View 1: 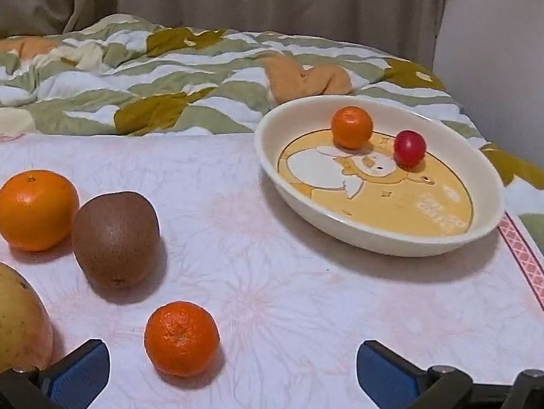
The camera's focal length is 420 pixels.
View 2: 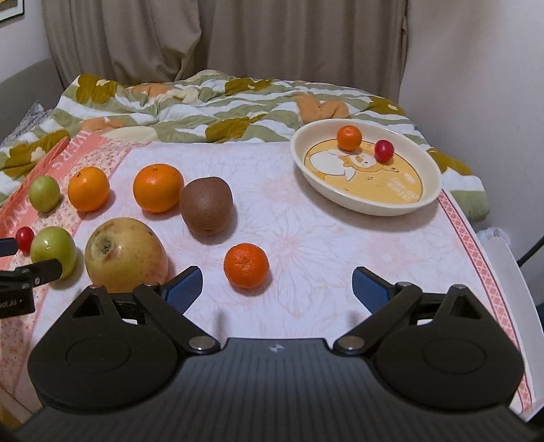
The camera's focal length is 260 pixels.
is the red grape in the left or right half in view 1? right
